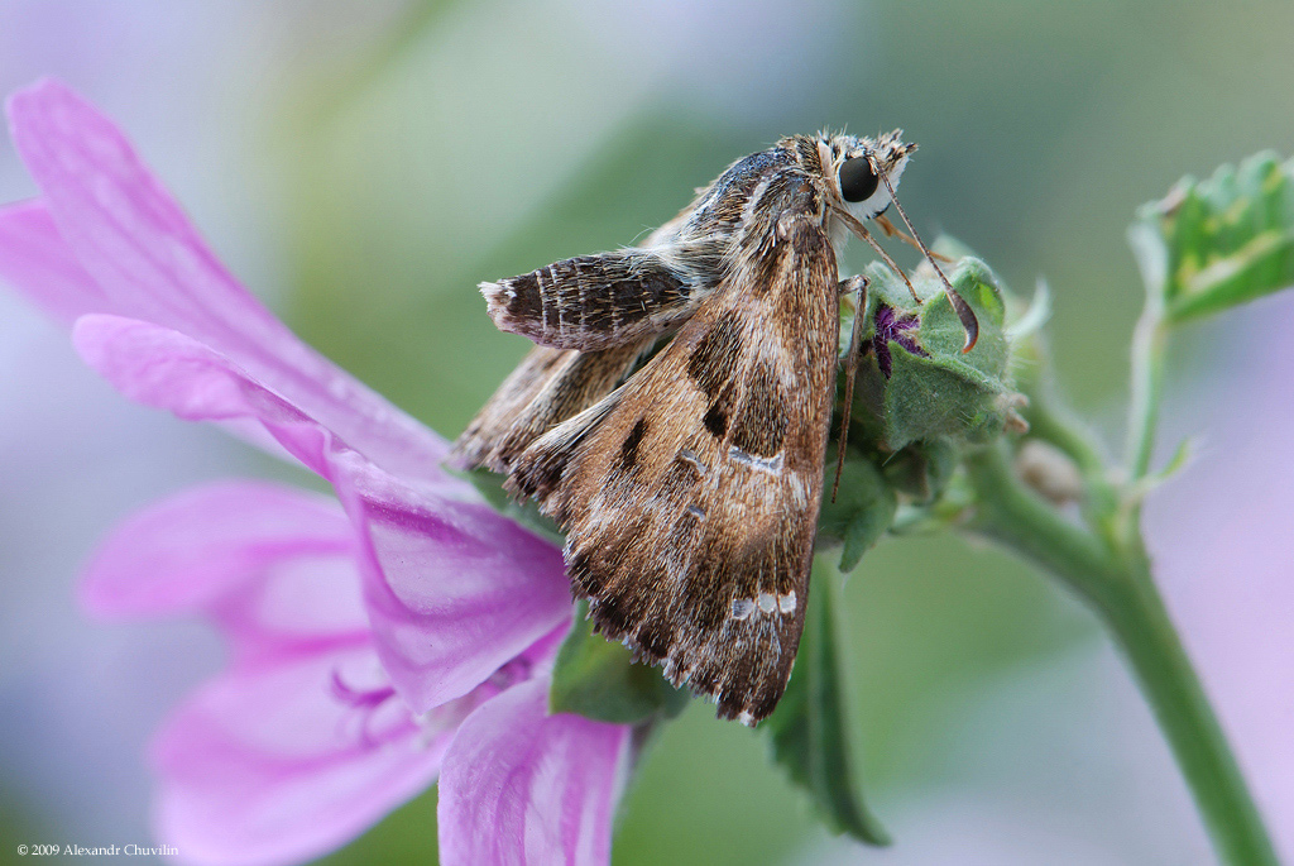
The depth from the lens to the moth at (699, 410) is 4.6cm.
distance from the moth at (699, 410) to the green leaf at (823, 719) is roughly 1.5cm
